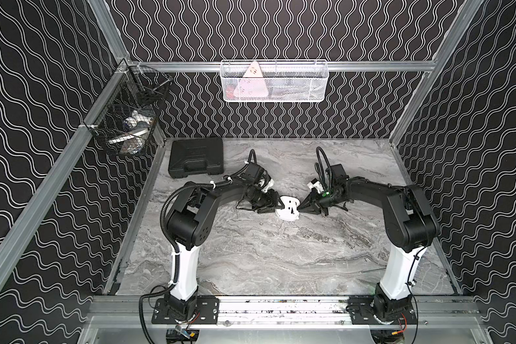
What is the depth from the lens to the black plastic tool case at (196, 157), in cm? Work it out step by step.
Real size ≈ 24.1 cm
Opposite edges: (168, 159), (223, 155)
Size in pixels = √((223 - 168)² + (159 - 155)²) = 55 px
Focal length ≈ 240 px
Distance from the camera = focal length × real size / size in pixels = 240 × 24.1 / 55 = 105.2 cm
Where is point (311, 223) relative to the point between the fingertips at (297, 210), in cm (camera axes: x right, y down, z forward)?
5.5, 5.1, 1.4
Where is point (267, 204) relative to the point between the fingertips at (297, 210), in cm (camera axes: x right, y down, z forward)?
-11.6, -3.3, -6.5
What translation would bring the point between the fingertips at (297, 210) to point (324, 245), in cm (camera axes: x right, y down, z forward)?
9.3, 12.0, -4.0
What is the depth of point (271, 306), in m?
0.77
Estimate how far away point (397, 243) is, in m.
0.54
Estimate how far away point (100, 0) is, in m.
0.78
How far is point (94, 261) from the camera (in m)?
0.78
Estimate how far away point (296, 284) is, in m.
0.81
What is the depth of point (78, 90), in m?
0.72
